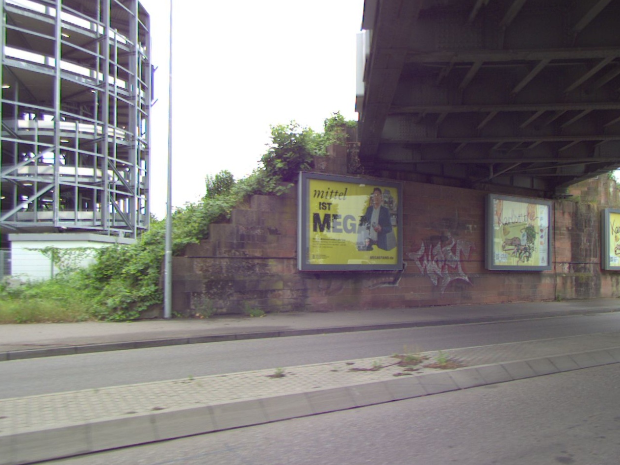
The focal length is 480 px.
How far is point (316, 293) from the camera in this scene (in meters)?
14.6

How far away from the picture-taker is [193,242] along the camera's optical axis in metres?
12.3

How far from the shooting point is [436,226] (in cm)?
1748

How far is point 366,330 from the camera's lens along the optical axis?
1136cm

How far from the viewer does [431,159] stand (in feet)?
56.9

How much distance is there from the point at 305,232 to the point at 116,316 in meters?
5.58

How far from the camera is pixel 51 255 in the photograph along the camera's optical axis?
17621mm

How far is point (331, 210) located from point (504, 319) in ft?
19.4

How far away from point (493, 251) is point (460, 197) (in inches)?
98.6

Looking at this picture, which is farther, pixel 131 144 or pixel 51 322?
pixel 131 144

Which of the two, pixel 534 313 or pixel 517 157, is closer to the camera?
pixel 534 313

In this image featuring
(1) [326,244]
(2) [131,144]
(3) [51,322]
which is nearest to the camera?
(3) [51,322]

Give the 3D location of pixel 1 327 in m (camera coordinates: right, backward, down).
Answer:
(-6.78, -10.44, 2.01)

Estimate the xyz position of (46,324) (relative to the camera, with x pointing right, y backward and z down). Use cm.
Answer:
(-602, -1086, 201)

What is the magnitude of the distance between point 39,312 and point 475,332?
1006 cm

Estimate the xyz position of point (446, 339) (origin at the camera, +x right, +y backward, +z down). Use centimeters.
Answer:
(278, -981, 211)

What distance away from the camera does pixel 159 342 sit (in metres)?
9.11

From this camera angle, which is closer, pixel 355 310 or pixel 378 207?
pixel 355 310

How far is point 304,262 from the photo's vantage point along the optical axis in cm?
1416

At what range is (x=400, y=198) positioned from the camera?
16.7 m

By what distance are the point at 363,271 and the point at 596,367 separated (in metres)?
9.05

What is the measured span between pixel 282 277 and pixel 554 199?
1394cm

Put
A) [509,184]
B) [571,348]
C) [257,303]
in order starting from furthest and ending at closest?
[509,184], [257,303], [571,348]
